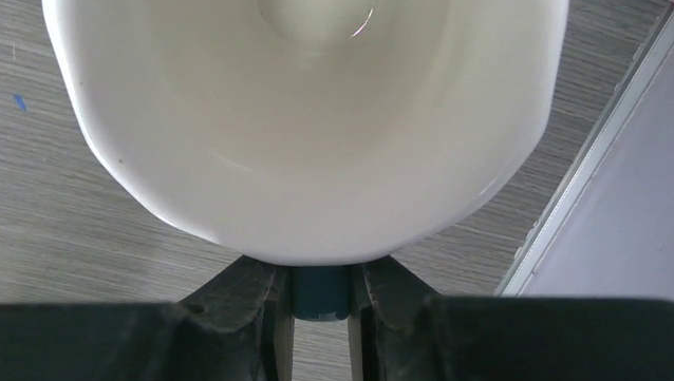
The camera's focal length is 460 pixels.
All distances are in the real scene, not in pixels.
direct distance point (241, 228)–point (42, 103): 16 cm
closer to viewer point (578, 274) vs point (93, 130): point (93, 130)
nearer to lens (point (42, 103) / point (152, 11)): point (152, 11)
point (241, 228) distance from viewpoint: 10 cm
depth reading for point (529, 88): 9 cm
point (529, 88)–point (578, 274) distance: 20 cm
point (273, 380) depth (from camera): 9 cm
